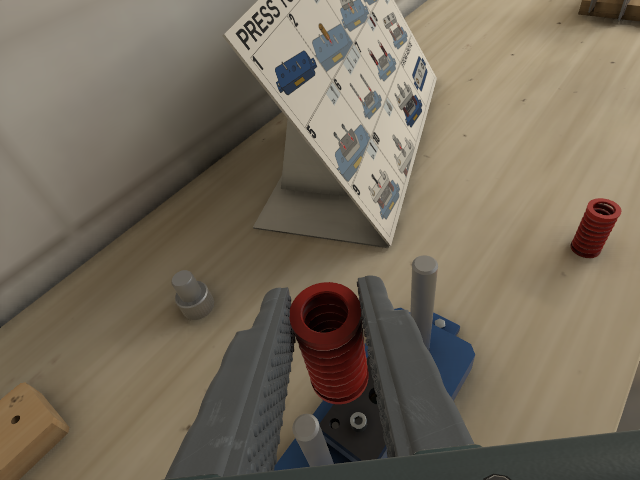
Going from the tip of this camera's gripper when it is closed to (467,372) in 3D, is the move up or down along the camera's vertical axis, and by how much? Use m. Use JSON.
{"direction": "down", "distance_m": 0.094}

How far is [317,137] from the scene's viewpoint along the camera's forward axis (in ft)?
1.547

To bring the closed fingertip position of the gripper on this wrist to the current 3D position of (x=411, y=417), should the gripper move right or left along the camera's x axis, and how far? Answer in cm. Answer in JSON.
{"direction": "right", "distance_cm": 1.8}

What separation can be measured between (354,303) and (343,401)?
0.065 metres

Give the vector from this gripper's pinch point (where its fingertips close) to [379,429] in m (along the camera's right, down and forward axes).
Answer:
(0.044, 0.118, 0.136)

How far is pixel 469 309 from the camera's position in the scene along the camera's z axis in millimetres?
471

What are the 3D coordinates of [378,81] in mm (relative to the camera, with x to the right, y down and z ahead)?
(83, -224, 614)

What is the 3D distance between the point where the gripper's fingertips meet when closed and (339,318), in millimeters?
11

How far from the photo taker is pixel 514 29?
900 mm

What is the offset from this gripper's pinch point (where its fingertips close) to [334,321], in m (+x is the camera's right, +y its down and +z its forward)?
(0.004, 0.010, 0.012)

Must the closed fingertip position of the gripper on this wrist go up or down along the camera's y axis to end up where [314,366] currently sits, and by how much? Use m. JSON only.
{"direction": "down", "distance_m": 0.027}

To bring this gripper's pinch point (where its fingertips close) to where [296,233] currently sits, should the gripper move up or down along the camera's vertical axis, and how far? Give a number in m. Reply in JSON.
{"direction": "up", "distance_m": 0.040}

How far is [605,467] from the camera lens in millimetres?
64

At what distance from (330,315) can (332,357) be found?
0.028 m

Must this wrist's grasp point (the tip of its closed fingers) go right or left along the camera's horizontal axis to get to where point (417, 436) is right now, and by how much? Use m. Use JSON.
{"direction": "right", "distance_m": 0.017}

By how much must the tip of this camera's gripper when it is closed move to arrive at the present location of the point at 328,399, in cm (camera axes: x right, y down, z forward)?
(0.1, 5.1, 1.9)

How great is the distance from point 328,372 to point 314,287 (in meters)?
0.040

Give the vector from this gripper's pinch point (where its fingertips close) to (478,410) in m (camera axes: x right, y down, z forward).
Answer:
(0.143, 0.126, 0.193)

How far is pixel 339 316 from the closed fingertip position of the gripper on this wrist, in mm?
11

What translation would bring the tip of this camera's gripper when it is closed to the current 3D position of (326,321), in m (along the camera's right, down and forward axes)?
(0.000, 0.010, 0.012)
